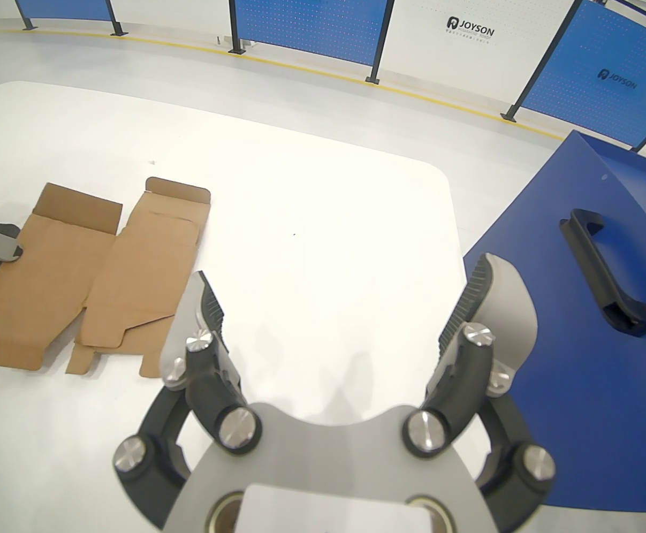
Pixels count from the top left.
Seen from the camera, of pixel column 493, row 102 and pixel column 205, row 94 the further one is pixel column 493, row 102.
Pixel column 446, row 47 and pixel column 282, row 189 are 2.82 m apart.
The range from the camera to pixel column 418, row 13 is 1.97 m.
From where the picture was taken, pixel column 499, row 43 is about 1.96 m away.
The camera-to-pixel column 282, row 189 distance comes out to 0.38 m.
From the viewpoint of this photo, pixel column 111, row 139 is 0.40 m away.
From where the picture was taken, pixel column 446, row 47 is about 2.11 m away.
